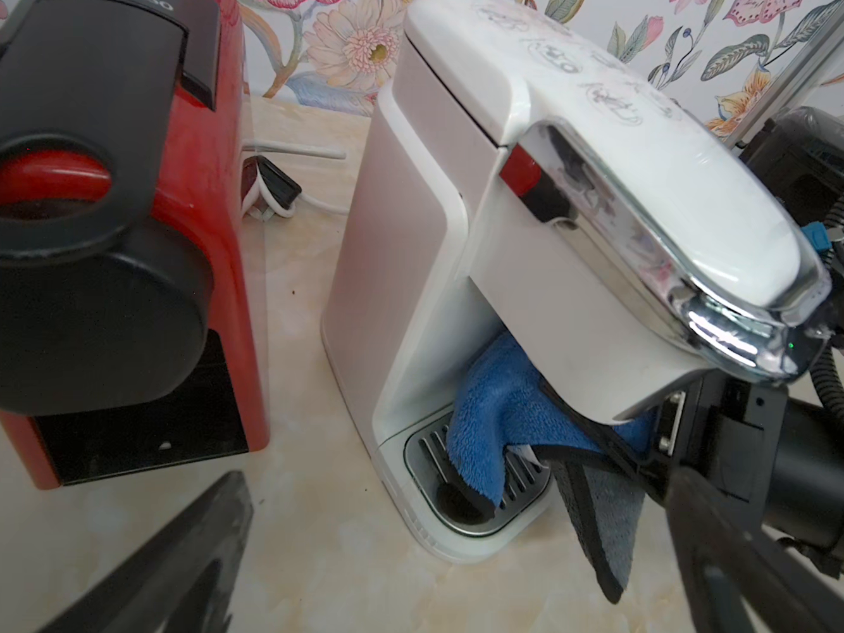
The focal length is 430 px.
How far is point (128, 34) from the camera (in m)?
0.140
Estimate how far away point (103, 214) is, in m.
0.099
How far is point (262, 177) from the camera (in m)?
0.346
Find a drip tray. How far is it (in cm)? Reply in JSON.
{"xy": [427, 460], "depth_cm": 26.3}
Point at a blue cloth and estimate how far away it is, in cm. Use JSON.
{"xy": [507, 413], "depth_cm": 22.5}
